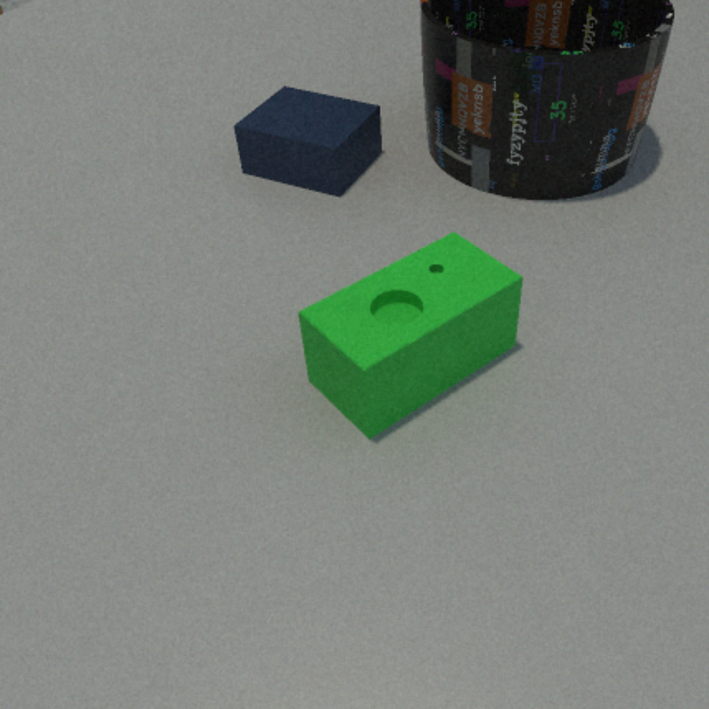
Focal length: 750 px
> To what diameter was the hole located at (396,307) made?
0.8 inches
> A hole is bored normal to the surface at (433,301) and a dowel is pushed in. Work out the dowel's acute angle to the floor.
90°
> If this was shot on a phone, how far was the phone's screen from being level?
46°
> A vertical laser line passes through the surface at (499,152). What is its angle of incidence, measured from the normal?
86°
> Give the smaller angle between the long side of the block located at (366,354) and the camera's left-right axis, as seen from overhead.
37°
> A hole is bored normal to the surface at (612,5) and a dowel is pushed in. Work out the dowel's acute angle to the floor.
2°
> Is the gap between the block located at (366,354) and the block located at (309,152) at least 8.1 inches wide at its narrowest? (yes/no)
no
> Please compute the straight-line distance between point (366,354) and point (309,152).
6.4 inches
